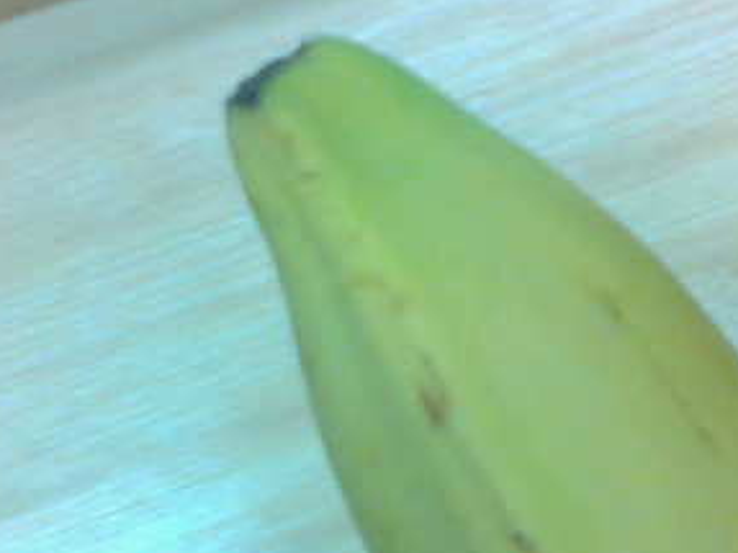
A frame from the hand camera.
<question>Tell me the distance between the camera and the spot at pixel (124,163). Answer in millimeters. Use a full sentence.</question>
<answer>Relative to the camera, the spot at pixel (124,163) sits at a depth of 241 mm.</answer>
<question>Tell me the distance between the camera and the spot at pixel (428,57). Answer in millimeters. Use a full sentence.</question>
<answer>Relative to the camera, the spot at pixel (428,57) sits at a depth of 240 mm.</answer>
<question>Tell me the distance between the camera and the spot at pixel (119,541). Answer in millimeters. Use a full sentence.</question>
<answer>Relative to the camera, the spot at pixel (119,541) sits at a depth of 225 mm.</answer>
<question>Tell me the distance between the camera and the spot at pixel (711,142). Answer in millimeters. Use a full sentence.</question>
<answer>Relative to the camera, the spot at pixel (711,142) sits at a depth of 239 mm.</answer>
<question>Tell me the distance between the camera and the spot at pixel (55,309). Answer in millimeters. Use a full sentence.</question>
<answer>Relative to the camera, the spot at pixel (55,309) sits at a depth of 231 mm.</answer>
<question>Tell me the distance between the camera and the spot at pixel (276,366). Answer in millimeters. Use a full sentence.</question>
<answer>Relative to the camera, the spot at pixel (276,366) sits at a depth of 232 mm.</answer>
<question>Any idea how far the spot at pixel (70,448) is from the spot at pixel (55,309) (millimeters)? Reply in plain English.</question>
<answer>Straight-line distance, the spot at pixel (70,448) to the spot at pixel (55,309): 21 mm.</answer>
